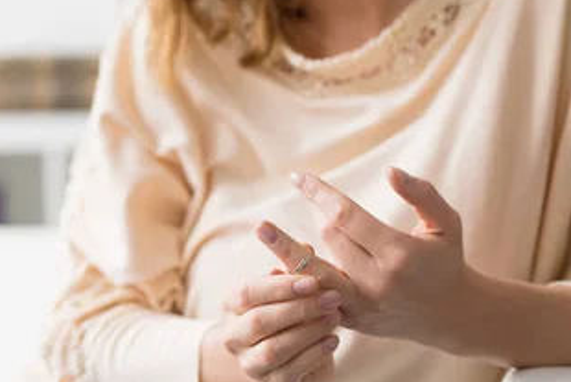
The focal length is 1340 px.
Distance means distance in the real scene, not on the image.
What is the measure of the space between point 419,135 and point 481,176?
0.08 metres

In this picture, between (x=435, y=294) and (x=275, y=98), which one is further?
(x=275, y=98)

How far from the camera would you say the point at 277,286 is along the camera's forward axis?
40.4 inches

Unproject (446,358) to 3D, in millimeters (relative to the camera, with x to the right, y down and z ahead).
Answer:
(144, 150, 1207)

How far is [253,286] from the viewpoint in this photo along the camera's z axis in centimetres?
105

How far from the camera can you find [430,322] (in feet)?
3.45

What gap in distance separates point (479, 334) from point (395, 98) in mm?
303

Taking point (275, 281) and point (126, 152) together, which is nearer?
point (275, 281)

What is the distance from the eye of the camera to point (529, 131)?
4.00ft

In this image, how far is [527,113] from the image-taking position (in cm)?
122

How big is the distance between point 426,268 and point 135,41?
506mm

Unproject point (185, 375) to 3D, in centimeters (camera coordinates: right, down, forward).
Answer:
(-9, 16, 119)

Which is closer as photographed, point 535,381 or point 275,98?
point 535,381

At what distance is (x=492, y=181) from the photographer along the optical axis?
3.94ft

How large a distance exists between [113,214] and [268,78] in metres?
0.21

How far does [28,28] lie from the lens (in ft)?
13.6

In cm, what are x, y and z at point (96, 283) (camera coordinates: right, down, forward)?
(-19, 9, 134)

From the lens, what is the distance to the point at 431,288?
3.37 ft

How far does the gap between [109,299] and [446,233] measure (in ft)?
1.34

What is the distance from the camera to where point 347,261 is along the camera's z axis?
1.02m

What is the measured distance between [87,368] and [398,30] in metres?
0.44
